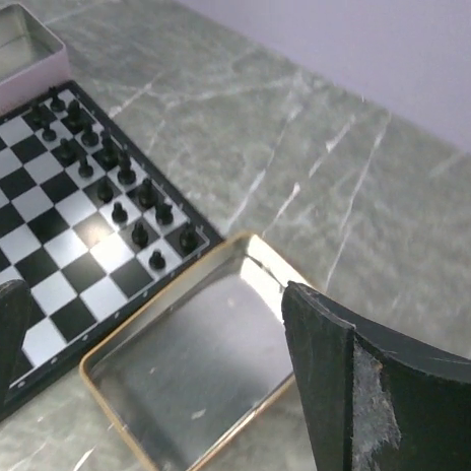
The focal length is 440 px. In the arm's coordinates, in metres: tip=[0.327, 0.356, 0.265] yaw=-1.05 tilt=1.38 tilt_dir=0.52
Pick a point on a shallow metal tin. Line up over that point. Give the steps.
Shallow metal tin: at (189, 369)
Spot straight below the gripper: (163, 407)
Offset right in the image ≈ 0.022 m
Offset up in the image ≈ 0.030 m
Image right, in the arm's axes = (cos(yaw), sin(yaw)) = (cos(-1.05), sin(-1.05)) = (0.498, -0.867)
Image up, in the arm's axes = (-sin(yaw), cos(yaw)) = (0.867, 0.498)
Move = offset right × image right + offset up × image up = 0.022 × (0.498, -0.867) + 0.030 × (0.867, 0.498) = (0.037, -0.004) m
Goal = tip + move = (0.327, 0.356) + (0.037, -0.004) = (0.364, 0.352) m
Distance to move = √(0.037² + (-0.004)²) = 0.037 m
Lined up to begin with (within 0.02 m)? 0.037 ≥ 0.02, so no
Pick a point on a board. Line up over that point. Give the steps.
Board: at (18, 214)
Spot straight below the gripper: (163, 407)
Offset right in the image ≈ -0.145 m
Offset up in the image ≈ 0.175 m
Image right, in the arm's axes = (cos(yaw), sin(yaw)) = (cos(-1.05), sin(-1.05)) = (0.498, -0.867)
Image up, in the arm's axes = (-sin(yaw), cos(yaw)) = (0.867, 0.498)
Move = offset right × image right + offset up × image up = -0.145 × (0.498, -0.867) + 0.175 × (0.867, 0.498) = (0.080, 0.213) m
Goal = tip + move = (0.327, 0.356) + (0.080, 0.213) = (0.407, 0.569) m
Distance to move = √(0.080² + 0.213²) = 0.228 m
Lined up to begin with (within 0.02 m)? 0.228 ≥ 0.02, so no
